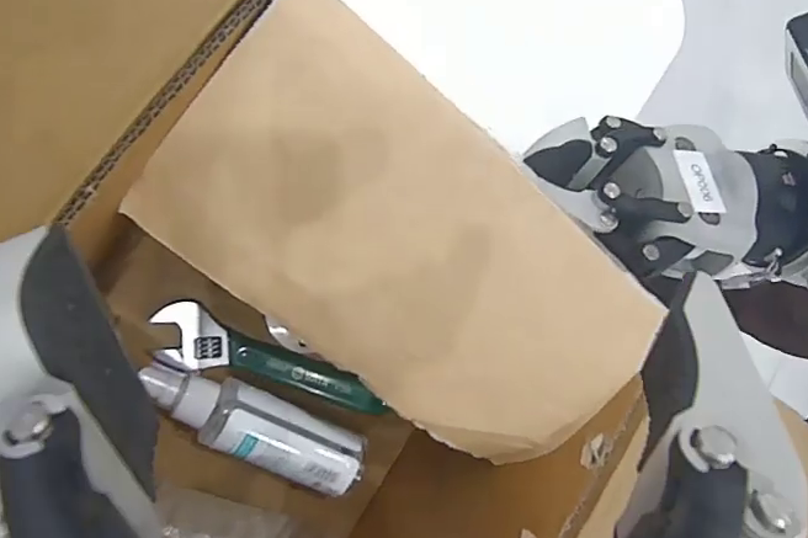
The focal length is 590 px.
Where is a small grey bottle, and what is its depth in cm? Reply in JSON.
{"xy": [261, 436], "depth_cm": 32.8}
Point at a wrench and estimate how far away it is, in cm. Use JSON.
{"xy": [197, 335], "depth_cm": 32.5}
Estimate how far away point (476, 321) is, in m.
0.251
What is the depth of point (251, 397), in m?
0.332
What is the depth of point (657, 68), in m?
0.475
